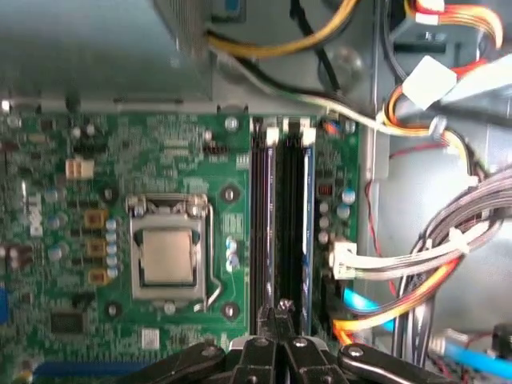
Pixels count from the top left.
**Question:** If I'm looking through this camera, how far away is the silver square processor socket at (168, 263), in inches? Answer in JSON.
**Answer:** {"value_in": 8}

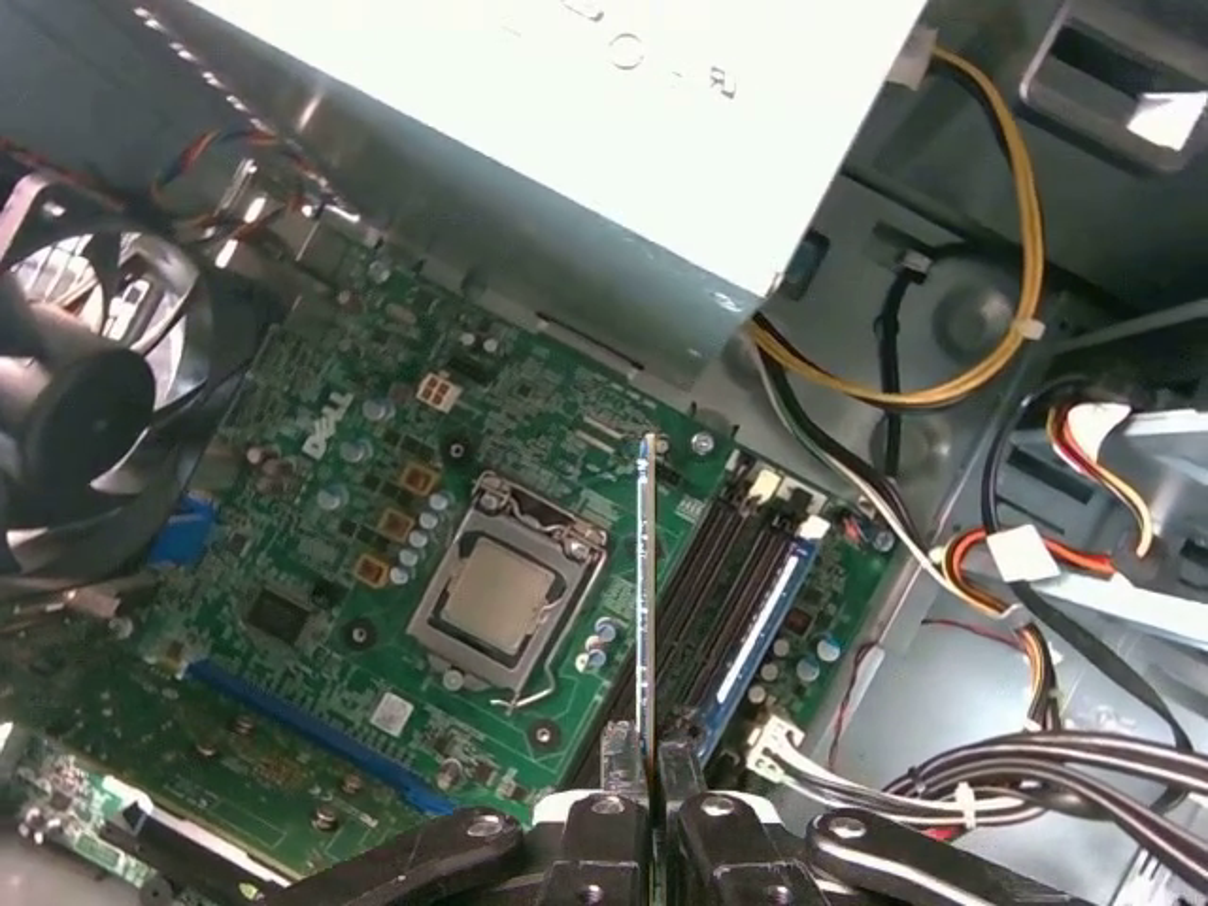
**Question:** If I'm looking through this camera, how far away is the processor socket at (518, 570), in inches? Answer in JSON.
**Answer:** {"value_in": 10}

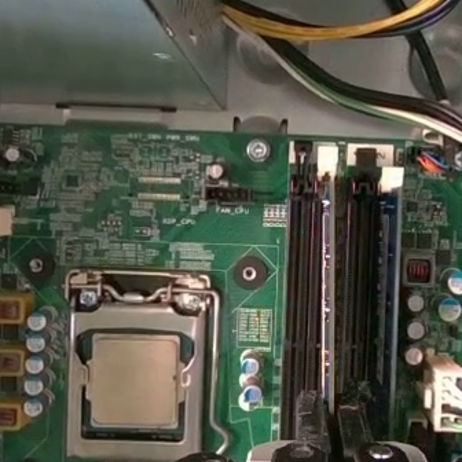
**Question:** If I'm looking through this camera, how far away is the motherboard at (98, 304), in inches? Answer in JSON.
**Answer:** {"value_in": 7}

